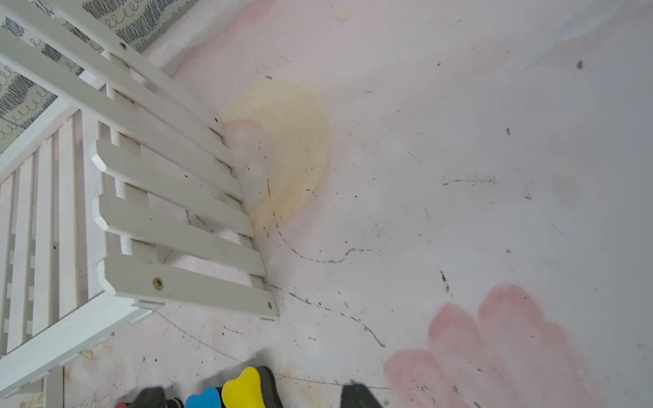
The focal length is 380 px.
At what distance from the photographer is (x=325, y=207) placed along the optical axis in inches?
12.74

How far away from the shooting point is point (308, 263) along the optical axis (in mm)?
314

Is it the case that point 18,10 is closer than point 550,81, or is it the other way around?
point 18,10

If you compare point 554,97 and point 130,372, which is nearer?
point 554,97

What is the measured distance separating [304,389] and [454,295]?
0.123 metres

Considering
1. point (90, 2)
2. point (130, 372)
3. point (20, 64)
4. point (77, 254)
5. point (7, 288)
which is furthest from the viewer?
point (90, 2)

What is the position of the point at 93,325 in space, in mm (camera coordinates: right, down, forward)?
(-133, 65, 195)

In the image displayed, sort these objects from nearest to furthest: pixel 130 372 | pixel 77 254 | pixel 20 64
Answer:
pixel 20 64
pixel 77 254
pixel 130 372

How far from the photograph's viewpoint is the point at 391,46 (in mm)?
343

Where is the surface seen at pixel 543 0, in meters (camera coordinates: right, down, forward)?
(0.150, -0.137, 0.305)

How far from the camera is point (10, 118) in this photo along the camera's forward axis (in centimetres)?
53.6

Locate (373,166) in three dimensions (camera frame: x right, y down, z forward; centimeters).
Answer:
(3.4, -2.9, 31.8)

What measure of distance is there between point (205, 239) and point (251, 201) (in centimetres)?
10.2

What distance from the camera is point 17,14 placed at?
179 mm

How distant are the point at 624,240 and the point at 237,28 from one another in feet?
1.270

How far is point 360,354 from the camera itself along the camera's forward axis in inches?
11.07

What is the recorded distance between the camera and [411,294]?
0.920ft

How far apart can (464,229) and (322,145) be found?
0.425 ft

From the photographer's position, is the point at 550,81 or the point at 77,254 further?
the point at 550,81

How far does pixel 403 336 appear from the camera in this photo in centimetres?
27.5

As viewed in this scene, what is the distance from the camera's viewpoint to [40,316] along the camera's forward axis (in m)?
0.230

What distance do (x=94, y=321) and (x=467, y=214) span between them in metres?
0.247

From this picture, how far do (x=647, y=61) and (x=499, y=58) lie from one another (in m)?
0.077
